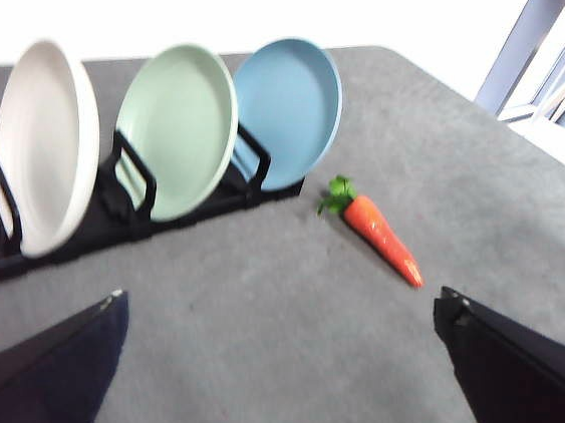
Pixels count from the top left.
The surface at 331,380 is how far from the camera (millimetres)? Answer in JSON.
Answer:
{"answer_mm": 444}
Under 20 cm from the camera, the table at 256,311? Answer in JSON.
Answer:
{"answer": false}
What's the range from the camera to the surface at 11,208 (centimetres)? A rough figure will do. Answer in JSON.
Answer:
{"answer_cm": 42}
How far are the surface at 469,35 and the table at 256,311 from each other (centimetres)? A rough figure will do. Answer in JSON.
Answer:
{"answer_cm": 143}
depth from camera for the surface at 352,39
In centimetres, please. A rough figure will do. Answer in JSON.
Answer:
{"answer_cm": 118}
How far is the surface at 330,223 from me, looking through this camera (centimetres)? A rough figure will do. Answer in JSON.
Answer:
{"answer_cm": 62}
